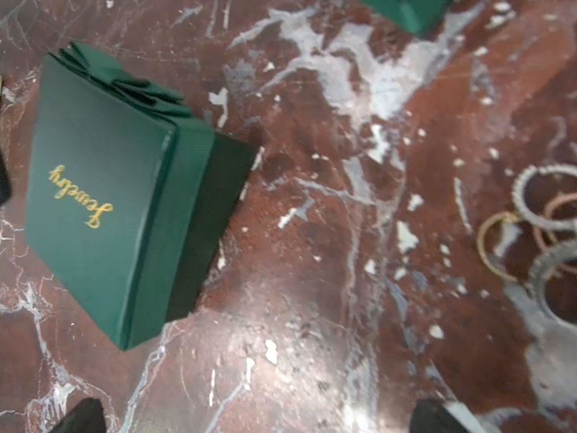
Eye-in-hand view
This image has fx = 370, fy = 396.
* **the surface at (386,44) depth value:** 135 mm
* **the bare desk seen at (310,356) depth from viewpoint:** 145 mm
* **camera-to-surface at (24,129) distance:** 247 mm
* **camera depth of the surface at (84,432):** 82 mm
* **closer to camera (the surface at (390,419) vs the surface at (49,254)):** the surface at (390,419)
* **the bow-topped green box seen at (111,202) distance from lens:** 129 mm
